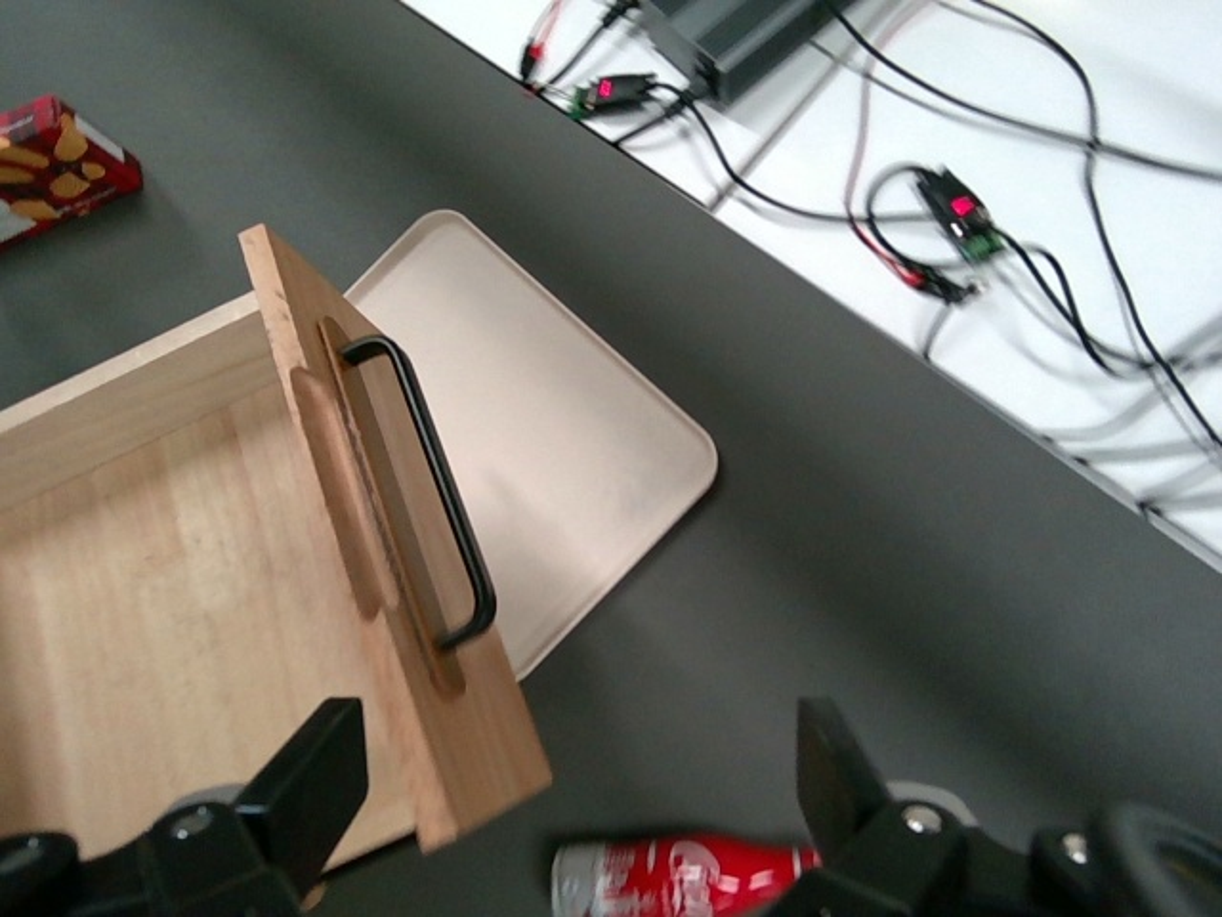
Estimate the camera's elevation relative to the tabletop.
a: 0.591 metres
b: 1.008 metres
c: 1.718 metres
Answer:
a
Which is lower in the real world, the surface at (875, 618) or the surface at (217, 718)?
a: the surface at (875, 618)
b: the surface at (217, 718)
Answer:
a
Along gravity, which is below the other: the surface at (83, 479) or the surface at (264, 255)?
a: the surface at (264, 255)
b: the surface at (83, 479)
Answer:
b
